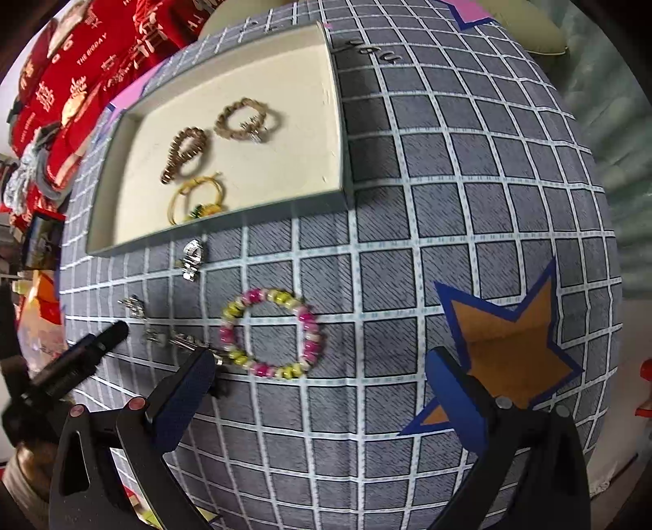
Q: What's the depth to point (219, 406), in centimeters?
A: 17.8
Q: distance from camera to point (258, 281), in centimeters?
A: 17.5
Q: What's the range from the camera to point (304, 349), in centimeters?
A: 16.4
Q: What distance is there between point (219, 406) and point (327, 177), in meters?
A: 0.199
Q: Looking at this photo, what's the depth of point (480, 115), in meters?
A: 0.144
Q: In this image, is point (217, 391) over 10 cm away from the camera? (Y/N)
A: Y.
